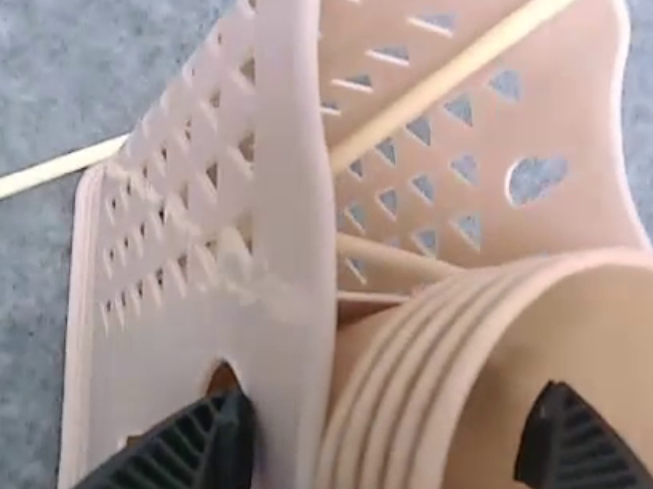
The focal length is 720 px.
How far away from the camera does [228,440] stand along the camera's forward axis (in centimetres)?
12.0

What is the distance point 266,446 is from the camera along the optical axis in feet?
0.434

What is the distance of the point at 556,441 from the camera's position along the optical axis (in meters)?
0.107

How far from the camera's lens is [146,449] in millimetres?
105

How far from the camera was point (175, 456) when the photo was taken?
10.6 centimetres

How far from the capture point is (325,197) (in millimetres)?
127
